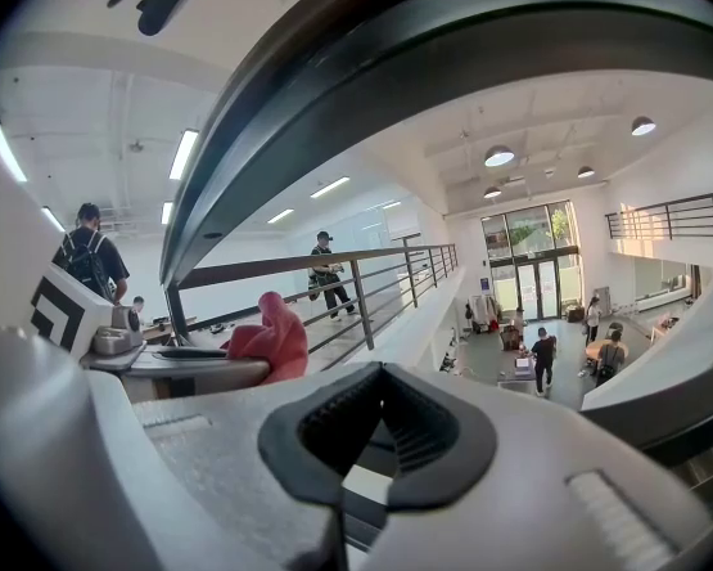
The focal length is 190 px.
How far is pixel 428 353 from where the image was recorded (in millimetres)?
2355

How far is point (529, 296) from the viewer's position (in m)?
5.165

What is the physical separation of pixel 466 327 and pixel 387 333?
5.945m

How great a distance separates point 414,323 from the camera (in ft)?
6.824

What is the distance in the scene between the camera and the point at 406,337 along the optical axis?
1.780m

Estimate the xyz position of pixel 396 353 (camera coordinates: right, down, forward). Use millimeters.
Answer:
(316, 557, 1518)

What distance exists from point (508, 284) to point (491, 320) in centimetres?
141.6

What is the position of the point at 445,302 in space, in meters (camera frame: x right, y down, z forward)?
(1.558, 0.329, 3.178)

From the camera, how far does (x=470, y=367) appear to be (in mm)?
4460

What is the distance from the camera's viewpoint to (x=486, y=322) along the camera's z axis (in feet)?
18.826

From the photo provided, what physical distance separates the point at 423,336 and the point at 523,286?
235.96 inches

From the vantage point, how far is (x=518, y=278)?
5.292 metres

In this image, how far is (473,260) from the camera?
590.5 centimetres

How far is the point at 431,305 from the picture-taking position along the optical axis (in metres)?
2.673

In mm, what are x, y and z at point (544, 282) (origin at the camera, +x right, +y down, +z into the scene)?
(6392, 44, 4818)

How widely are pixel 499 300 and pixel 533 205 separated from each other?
3.555 m

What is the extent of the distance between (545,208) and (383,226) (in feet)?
18.805
